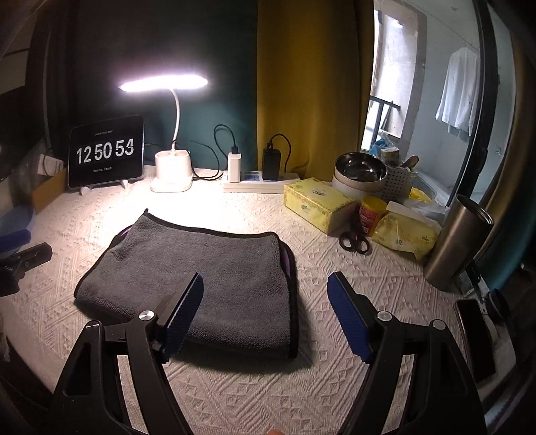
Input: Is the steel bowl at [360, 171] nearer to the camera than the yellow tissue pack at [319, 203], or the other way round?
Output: The yellow tissue pack.
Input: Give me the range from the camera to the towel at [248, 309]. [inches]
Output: 8.8 inches.
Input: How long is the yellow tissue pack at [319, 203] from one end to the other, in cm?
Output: 14.5 centimeters.
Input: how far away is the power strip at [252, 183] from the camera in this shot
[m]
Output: 0.466 meters.
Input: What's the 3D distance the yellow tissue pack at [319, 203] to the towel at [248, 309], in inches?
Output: 8.8 inches.
